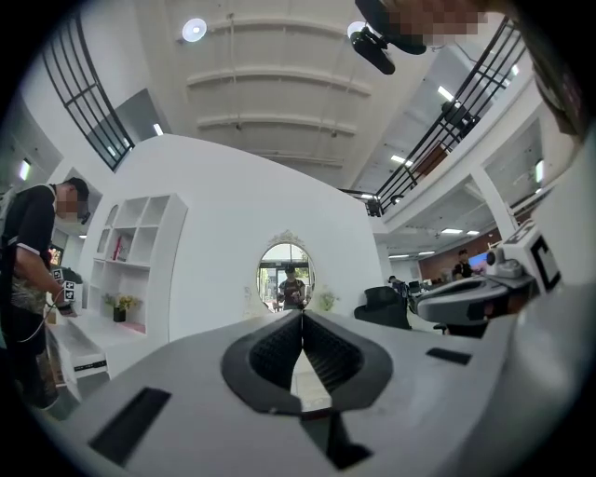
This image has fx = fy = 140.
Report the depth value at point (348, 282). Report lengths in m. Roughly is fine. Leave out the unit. 1.1
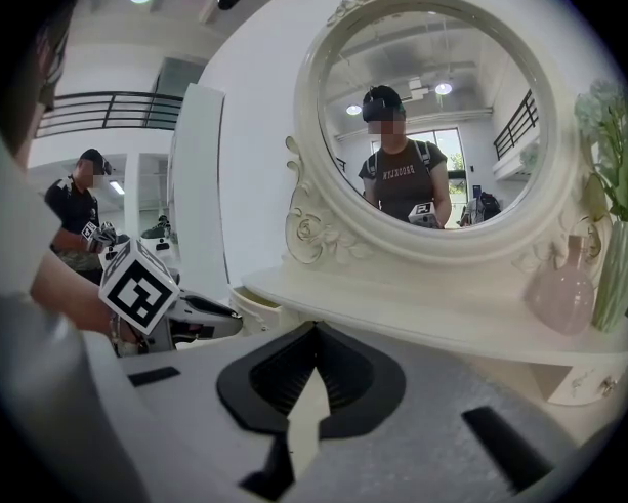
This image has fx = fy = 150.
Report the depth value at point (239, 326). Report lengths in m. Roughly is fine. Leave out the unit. 0.2
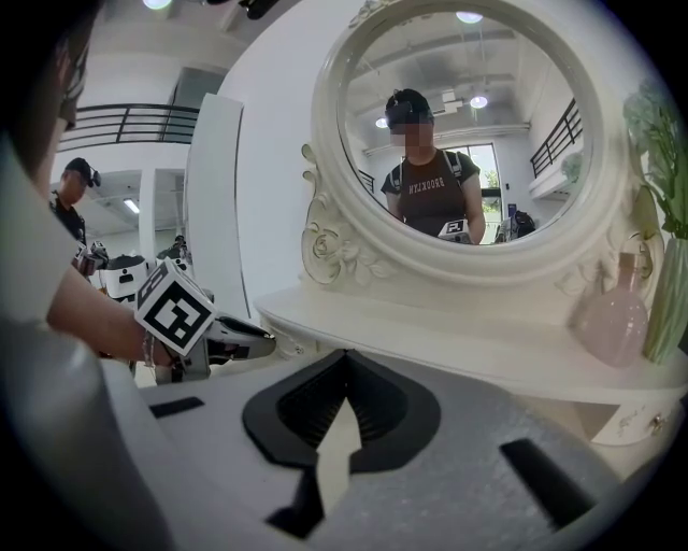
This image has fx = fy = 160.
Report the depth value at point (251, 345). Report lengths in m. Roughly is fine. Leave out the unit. 0.2
